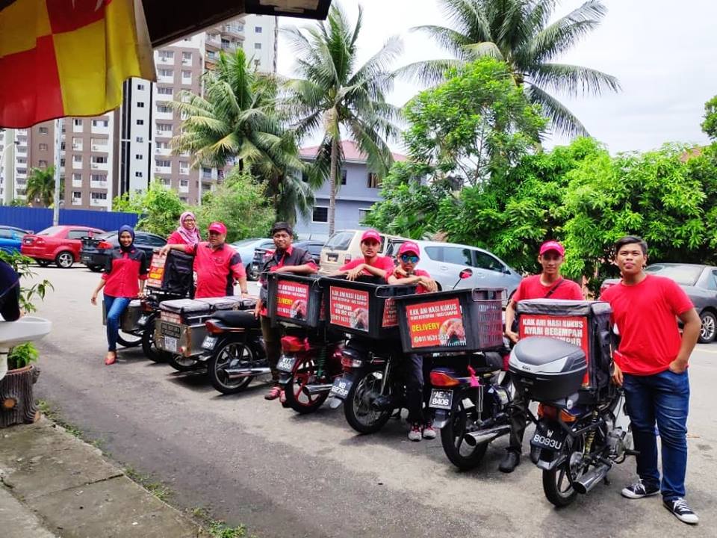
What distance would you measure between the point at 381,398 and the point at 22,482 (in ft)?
9.26

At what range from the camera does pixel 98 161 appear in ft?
262

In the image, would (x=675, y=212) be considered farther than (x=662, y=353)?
Yes

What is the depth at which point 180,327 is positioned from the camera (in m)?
6.88

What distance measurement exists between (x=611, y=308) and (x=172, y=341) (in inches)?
188

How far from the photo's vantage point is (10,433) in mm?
5145

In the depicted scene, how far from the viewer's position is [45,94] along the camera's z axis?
3.97 m

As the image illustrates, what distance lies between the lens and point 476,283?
15.2 meters

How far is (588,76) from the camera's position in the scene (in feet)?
78.2

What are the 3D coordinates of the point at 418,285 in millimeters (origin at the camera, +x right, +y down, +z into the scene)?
(535, 150, 5512)

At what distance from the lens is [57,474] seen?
438 cm

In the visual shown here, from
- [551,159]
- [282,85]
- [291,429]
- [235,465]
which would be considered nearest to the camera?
[235,465]

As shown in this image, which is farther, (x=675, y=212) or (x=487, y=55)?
(x=487, y=55)

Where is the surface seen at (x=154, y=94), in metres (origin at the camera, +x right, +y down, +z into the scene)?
(-25.70, -21.94, 77.88)

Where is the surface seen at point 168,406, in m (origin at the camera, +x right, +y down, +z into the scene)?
(-1.94, 1.40, 6.32)

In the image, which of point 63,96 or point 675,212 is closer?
point 63,96

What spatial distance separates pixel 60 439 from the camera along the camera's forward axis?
16.5 ft

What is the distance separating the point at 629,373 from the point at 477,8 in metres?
22.1

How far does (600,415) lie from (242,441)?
115 inches

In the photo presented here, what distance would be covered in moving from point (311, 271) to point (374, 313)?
131 cm

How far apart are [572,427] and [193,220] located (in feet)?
19.7

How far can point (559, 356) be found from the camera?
12.5 feet

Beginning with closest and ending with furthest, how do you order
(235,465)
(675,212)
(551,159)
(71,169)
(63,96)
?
1. (63,96)
2. (235,465)
3. (675,212)
4. (551,159)
5. (71,169)
